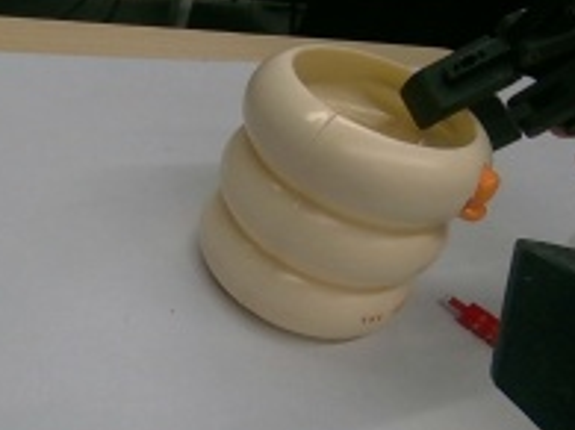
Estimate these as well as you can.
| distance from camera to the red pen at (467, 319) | 13in. |
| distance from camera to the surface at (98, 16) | 79in. |
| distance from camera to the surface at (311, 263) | 10in. |
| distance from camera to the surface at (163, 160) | 14in. |
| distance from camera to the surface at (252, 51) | 23in. |
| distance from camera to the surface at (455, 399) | 11in. |
